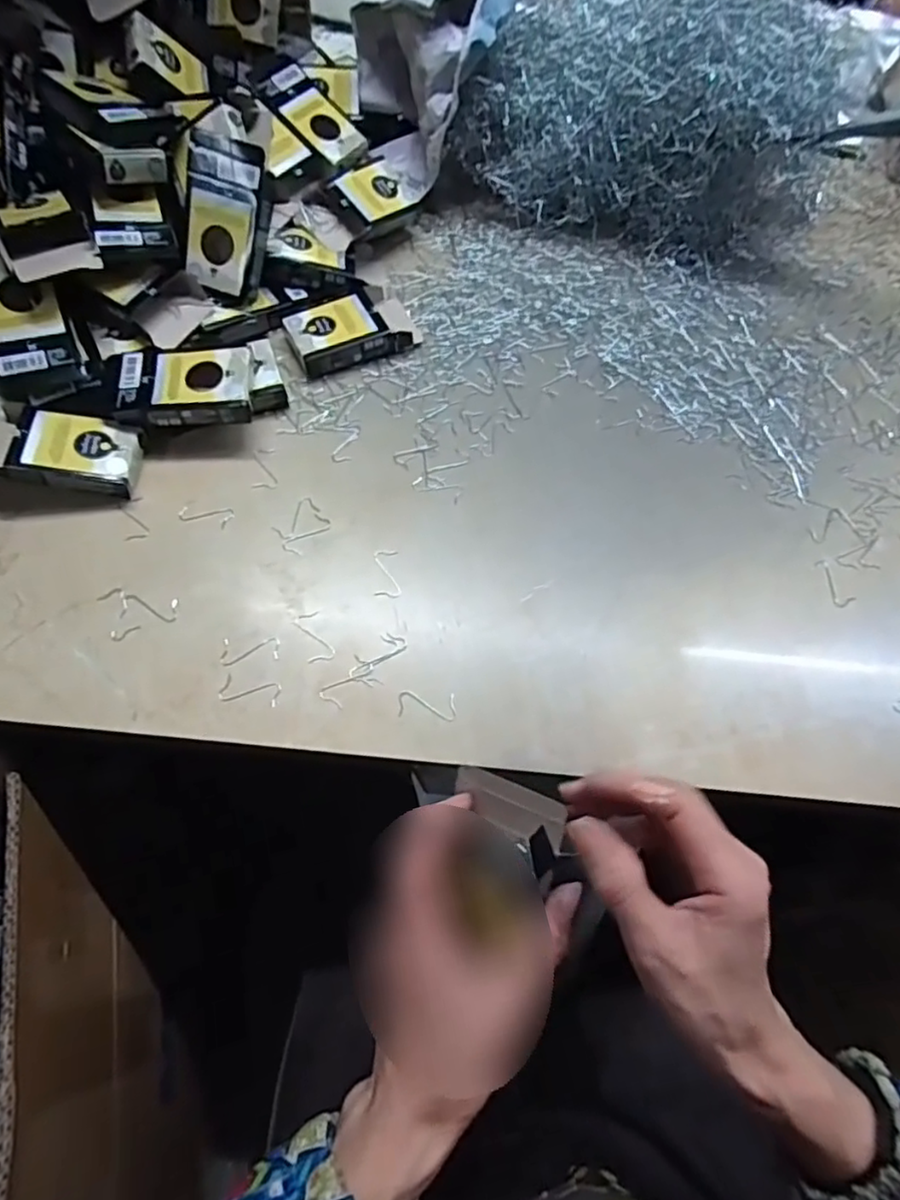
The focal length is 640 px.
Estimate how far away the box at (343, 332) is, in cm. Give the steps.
Opposite edges: (295, 355), (407, 312)
Real size ≈ 9.4 cm
Apparent size = sqrt((407 - 295)^2 + (355 - 312)^2) = 120 px
Depth = focal length * real size / apparent size = 640 * 9.4 / 120 = 50.1 cm
